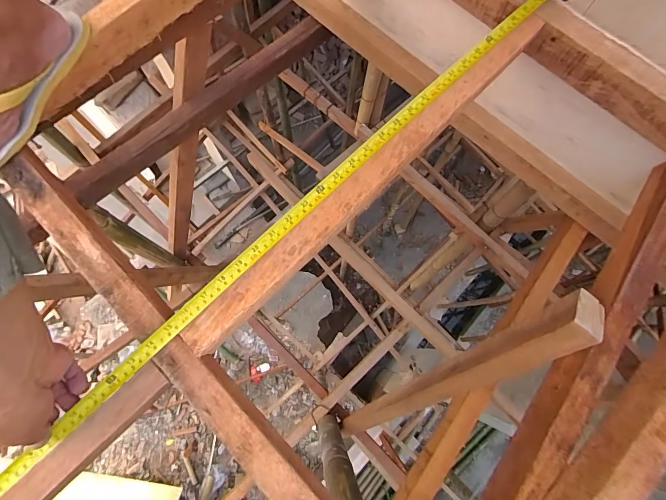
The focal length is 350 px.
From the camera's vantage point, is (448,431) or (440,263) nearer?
(448,431)

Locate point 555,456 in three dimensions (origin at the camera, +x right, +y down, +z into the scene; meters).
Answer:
(0.260, 0.241, 0.407)

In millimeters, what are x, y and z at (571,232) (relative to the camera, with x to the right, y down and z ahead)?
(468, -34, 686)

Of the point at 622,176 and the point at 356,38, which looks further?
the point at 356,38

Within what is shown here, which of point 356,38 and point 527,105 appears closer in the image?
point 527,105

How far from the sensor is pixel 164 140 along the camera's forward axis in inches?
30.94

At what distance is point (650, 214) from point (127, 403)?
0.685 m

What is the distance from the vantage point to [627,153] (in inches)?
20.99

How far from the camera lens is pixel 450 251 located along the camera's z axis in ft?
7.019

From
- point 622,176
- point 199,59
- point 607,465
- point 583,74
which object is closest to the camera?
point 607,465

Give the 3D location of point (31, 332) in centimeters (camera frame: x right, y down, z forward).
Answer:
(-23.1, 6.3, 26.8)

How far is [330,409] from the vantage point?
1.326 meters

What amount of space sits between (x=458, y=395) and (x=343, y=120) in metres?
1.479

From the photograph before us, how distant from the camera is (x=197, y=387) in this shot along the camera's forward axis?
0.367m

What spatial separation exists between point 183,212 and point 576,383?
1121 millimetres

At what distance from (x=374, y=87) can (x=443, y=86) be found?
3.729ft

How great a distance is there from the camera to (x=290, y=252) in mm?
401

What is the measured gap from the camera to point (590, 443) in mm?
411

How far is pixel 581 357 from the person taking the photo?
0.437 meters

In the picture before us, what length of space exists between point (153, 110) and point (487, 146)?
5.600 feet

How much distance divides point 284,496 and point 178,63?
2.543ft

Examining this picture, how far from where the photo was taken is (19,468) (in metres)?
0.354

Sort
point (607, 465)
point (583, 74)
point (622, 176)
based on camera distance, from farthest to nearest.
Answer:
point (622, 176), point (583, 74), point (607, 465)
